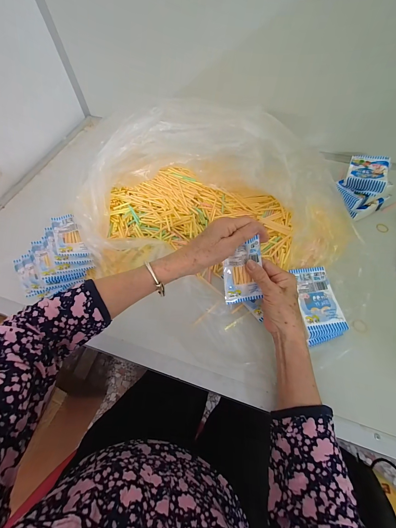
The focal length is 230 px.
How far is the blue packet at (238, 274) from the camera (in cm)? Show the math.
Endpoints: (252, 237), (252, 300)
Physical span ≈ 9.7 cm
Span in pixels = 300 - 237 = 63 px
Distance from the camera = focal length · physical span / span in pixels = 230 · 9.7 / 63 = 35.4 cm
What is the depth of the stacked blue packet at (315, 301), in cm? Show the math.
Endpoints: (310, 267), (329, 340)
Physical span ≈ 12.7 cm
Span in pixels = √((329 - 310)² + (340 - 267)²) = 75 px
Distance from the camera = focal length · physical span / span in pixels = 230 · 12.7 / 75 = 38.9 cm
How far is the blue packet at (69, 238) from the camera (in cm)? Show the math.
Endpoints: (66, 214), (77, 257)
Physical span ≈ 8.4 cm
Span in pixels = √((77 - 66)² + (257 - 214)²) = 44 px
Distance from the camera = focal length · physical span / span in pixels = 230 · 8.4 / 44 = 43.9 cm
